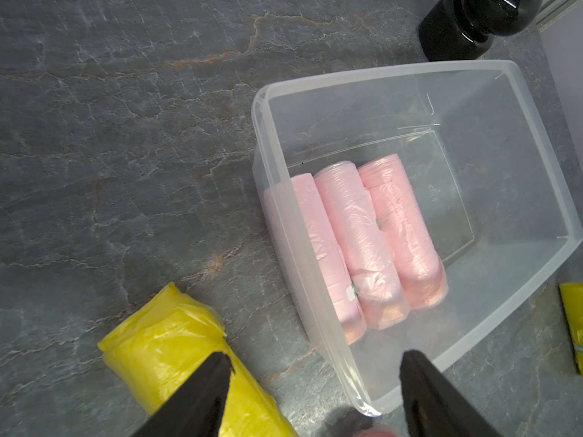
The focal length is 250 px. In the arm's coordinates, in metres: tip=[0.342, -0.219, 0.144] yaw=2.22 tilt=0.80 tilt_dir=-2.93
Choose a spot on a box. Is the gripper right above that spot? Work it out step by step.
Box: at (376, 74)
Where the gripper would land: (248, 322)
Gap right in the image ≈ 0.065 m
Gap up in the image ≈ 0.169 m
Image right, in the arm's axes = (cos(yaw), sin(yaw)) = (cos(2.22), sin(2.22)) = (-0.605, 0.797)
Image up, in the arm's axes = (-sin(yaw), cos(yaw)) = (-0.797, -0.605)
Move = gap right × image right + gap up × image up = 0.065 × (-0.605, 0.797) + 0.169 × (-0.797, -0.605) = (-0.174, -0.050) m
New position = tip + move = (0.342, -0.219) + (-0.174, -0.050) = (0.168, -0.269) m
Length of the move = √((-0.174)² + (-0.050)²) = 0.181 m
Lined up (within 0.02 m)? 0.181 ≥ 0.02, so no
